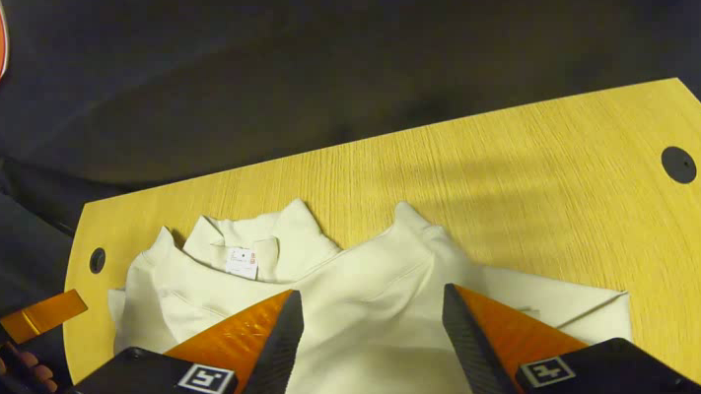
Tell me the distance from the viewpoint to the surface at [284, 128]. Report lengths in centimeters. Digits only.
37.2
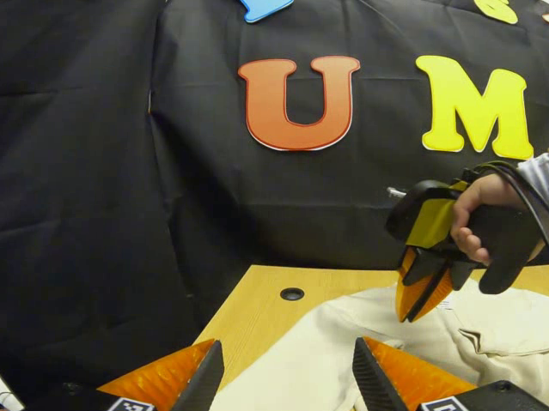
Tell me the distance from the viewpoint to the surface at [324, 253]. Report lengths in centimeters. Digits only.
68.5
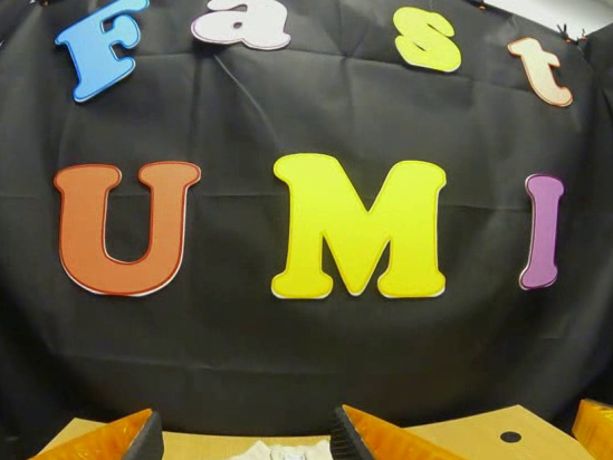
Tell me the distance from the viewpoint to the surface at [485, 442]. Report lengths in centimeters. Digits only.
54.6
